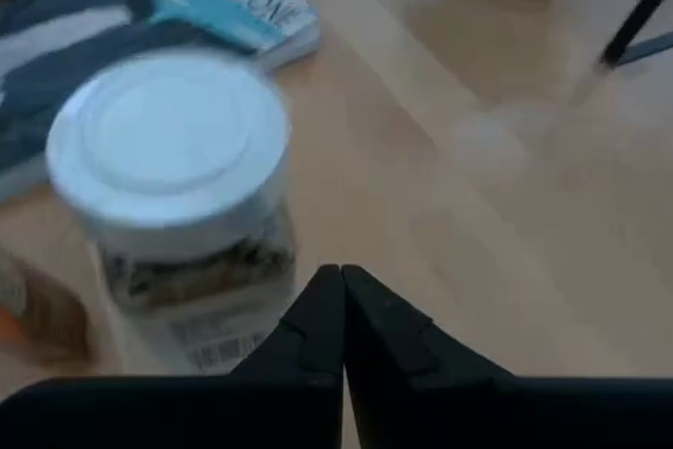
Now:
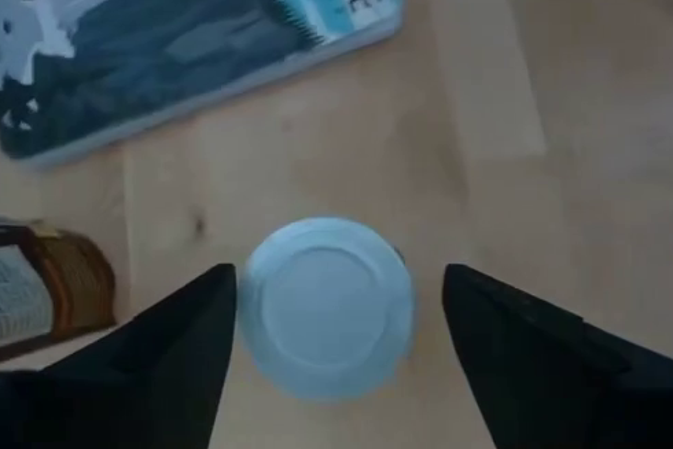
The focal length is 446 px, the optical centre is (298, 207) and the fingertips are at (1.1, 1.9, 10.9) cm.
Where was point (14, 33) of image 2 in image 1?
out of view
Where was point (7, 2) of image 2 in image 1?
out of view
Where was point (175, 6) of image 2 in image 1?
[110, 52]
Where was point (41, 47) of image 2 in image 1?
out of view
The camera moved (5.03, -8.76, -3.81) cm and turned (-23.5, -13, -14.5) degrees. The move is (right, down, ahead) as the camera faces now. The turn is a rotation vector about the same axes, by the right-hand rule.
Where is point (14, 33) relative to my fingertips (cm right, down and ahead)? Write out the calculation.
Match in image 1: out of view, so can't triangulate
Depth ≈ 24.1 cm
Right of the camera ≈ -15.5 cm
Down from the camera ≈ -9.5 cm
Offset = (right, down, depth) - fingertips = (-15.5, -9.5, 24.1) - (1.1, 1.9, 10.9) = (-16.6, -11.4, 13.2) cm
Between the fingers? no
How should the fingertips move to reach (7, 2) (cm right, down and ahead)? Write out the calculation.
Match in image 1: out of view, so can't triangulate
Depth ≈ 24.7 cm
Right of the camera ≈ -16.3 cm
Down from the camera ≈ -11.6 cm
Offset = (right, down, depth) - fingertips = (-16.3, -11.6, 24.7) - (1.1, 1.9, 10.9) = (-17.4, -13.5, 13.8) cm
Between the fingers? no
